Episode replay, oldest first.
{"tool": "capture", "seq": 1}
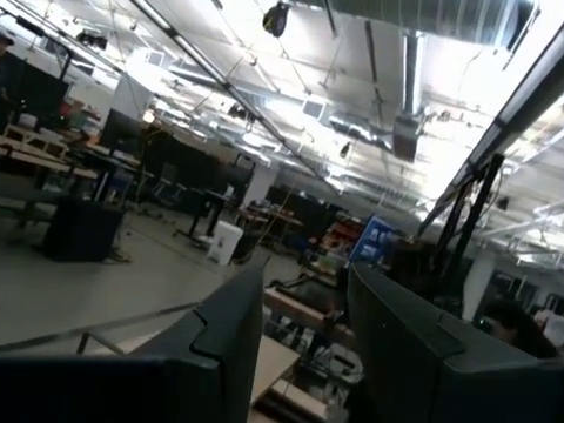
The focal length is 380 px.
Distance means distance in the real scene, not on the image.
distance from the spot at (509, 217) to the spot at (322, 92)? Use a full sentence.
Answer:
Measured in 3D, the distance from the spot at (509, 217) to the spot at (322, 92) is 9.7ft.
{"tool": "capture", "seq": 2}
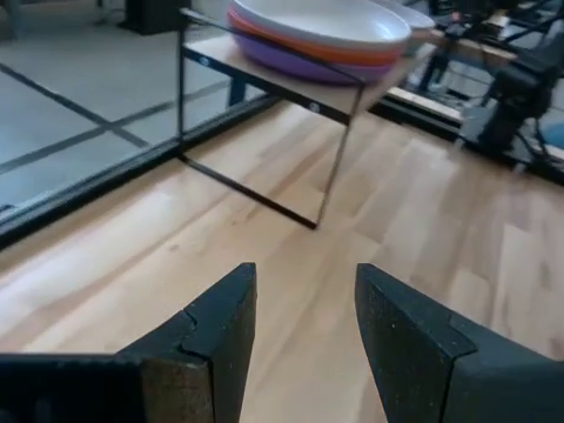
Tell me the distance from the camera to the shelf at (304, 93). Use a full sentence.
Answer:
From where the picture was taken, the shelf at (304, 93) is about 1.2ft away.
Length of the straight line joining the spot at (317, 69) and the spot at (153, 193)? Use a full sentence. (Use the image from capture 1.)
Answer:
The straight-line distance between the spot at (317, 69) and the spot at (153, 193) is 9.5ft.
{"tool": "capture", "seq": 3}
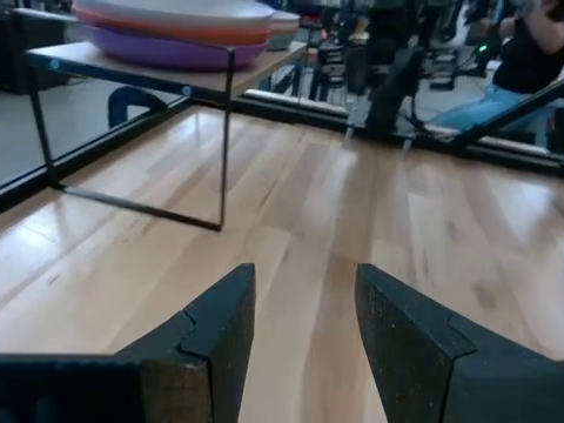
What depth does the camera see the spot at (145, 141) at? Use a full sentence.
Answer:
By my estimate, the spot at (145, 141) is 1.9ft from the camera.
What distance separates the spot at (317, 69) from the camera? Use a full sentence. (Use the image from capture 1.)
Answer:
Relative to the camera, the spot at (317, 69) sits at a depth of 15.5ft.
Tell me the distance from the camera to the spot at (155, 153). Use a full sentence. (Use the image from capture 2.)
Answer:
Along the camera's viewing axis, the spot at (155, 153) is 1.5ft out.
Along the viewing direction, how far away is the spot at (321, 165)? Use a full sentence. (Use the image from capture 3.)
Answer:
The camera is separated from the spot at (321, 165) by 1.9ft.
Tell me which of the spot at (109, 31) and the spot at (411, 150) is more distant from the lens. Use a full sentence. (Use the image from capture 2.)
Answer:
Looking at the spot at (109, 31) and the spot at (411, 150), the one further back is the spot at (109, 31).
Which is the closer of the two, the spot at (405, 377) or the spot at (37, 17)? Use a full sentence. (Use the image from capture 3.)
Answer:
Of the spot at (405, 377) and the spot at (37, 17), nearest the camera position is the spot at (405, 377).
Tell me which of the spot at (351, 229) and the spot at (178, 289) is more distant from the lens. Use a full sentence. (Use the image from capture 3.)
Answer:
Of the pair the spot at (351, 229) and the spot at (178, 289), the one farther out is the spot at (351, 229).
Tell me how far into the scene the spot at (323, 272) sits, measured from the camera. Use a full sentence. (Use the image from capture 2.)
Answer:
Looking through the camera, the spot at (323, 272) is about 1.3ft away.
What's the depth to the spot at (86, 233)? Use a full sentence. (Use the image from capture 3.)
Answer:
The distance from the camera to the spot at (86, 233) is 1.2ft.
